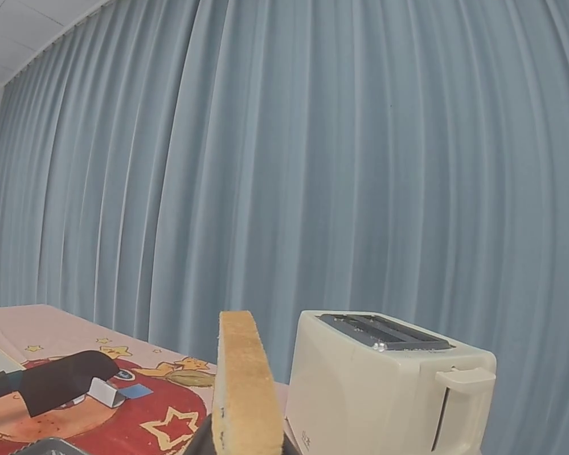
the surface at (474, 330) depth (from camera): 80 centimeters
the surface at (99, 29) range from camera: 175 centimeters
depth at the surface at (15, 80): 237 centimeters
the surface at (24, 76)-the surface at (212, 36) closer to camera: the surface at (212, 36)
depth at the surface at (191, 328): 112 centimeters
camera depth of the surface at (379, 394): 20 centimeters
